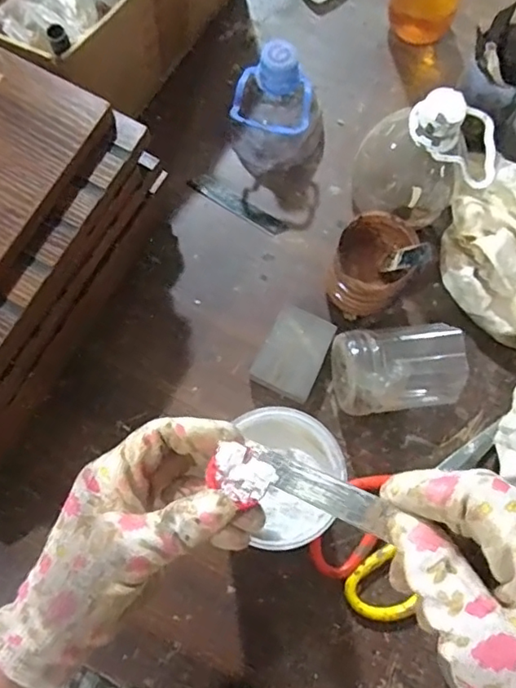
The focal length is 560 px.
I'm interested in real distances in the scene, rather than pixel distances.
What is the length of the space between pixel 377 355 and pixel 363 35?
0.345 meters

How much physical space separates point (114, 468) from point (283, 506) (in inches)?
5.66

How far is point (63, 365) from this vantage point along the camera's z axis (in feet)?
1.582

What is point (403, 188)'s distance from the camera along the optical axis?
46.1cm

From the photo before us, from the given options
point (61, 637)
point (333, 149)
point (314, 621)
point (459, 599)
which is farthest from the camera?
point (333, 149)

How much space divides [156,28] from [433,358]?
1.143ft

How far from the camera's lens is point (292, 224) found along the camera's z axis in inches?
20.83

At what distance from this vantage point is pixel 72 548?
263 millimetres

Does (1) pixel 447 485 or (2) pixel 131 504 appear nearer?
(1) pixel 447 485

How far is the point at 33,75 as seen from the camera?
39.1cm

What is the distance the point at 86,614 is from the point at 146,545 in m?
0.042

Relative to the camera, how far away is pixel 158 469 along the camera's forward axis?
300 mm

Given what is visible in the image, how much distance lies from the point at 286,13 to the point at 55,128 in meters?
0.322

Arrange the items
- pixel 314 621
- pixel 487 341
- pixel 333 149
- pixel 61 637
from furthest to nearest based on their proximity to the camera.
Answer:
pixel 333 149
pixel 487 341
pixel 314 621
pixel 61 637

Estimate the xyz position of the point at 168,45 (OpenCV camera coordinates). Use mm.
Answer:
(-80, -264, 523)

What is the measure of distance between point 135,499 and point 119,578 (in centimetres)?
4.0

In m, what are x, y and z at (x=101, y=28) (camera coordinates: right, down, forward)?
(-0.116, -0.232, 0.436)

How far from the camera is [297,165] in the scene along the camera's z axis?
0.542 meters

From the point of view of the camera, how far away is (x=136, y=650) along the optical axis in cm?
42.3

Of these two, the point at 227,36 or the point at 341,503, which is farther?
the point at 227,36

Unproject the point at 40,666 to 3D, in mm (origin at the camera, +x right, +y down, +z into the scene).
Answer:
(-104, 154, 257)

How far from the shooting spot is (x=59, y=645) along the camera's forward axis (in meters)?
0.258

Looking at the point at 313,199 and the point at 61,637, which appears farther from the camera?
the point at 313,199
